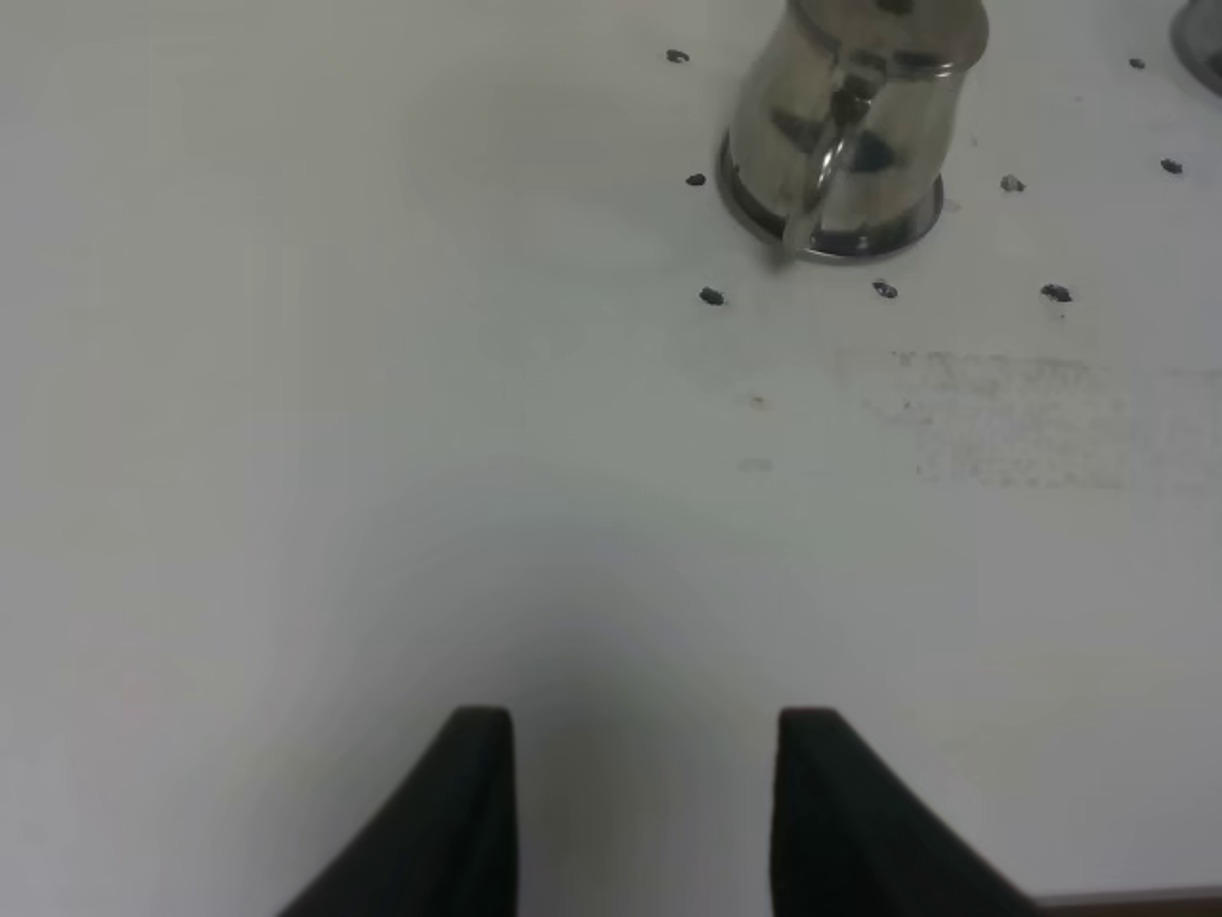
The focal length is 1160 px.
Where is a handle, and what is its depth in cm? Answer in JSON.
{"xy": [854, 96], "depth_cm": 40.5}
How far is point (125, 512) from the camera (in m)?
0.385
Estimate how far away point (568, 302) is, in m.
0.444
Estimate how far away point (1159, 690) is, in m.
0.372
